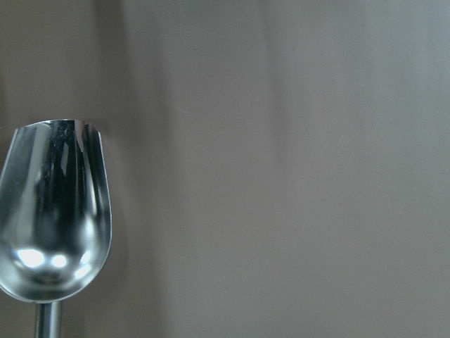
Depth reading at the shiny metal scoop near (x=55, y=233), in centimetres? 25.6 cm.
